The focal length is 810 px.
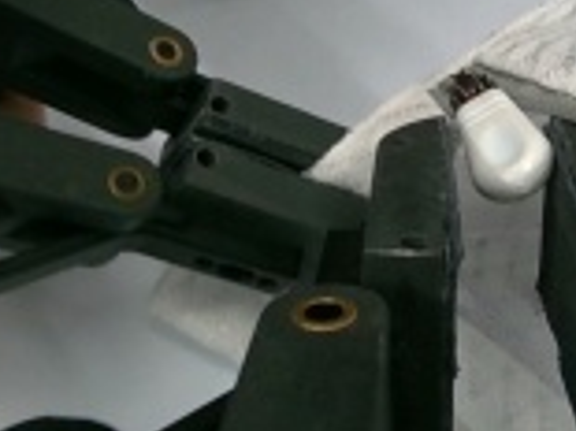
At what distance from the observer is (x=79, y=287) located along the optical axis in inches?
6.45

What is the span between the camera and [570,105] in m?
0.093

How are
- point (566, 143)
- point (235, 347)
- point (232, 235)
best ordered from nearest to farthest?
1. point (566, 143)
2. point (232, 235)
3. point (235, 347)

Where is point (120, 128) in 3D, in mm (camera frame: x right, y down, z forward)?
(-26, -14, 134)

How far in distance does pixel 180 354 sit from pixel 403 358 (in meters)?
0.081

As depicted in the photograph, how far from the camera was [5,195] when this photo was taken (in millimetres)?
104

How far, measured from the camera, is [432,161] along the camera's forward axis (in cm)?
8.9

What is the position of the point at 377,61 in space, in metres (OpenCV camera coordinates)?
(0.019, -0.032, 0.168)

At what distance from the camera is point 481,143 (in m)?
0.094

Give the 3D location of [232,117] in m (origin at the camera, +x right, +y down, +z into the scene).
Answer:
(-0.008, -0.015, 0.126)

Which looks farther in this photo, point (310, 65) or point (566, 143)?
point (310, 65)

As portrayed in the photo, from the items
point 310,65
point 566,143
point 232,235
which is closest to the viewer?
point 566,143

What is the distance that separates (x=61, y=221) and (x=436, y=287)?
5.6 centimetres

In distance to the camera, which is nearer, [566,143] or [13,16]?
[566,143]

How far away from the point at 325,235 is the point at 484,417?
4.3 centimetres

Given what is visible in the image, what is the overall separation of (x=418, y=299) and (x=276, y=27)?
120mm

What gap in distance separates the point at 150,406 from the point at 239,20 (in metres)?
0.087

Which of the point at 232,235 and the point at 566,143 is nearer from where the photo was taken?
the point at 566,143

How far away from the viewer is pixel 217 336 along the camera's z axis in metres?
0.148

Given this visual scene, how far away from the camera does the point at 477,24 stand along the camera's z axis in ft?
0.537

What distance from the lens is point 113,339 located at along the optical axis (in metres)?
0.156

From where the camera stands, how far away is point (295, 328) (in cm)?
6.8
